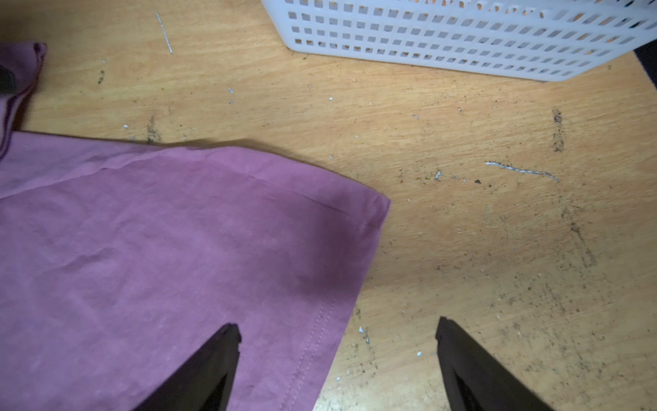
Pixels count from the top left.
[request] Looking through the wrist camera, do I go up or down to face the white basket near (546, 40) head-on? Tell me briefly.
[reply] Shift up, then it points at the white basket near (546, 40).
[request] For the white basket near (546, 40), what's the left/right correction for the gripper? Tell me briefly.
[reply] 6.2 inches to the right, roughly.
[request] Is the white basket near (546, 40) beyond where the jaws end up after a 7 inches advance along their pointing direction?
[reply] nope
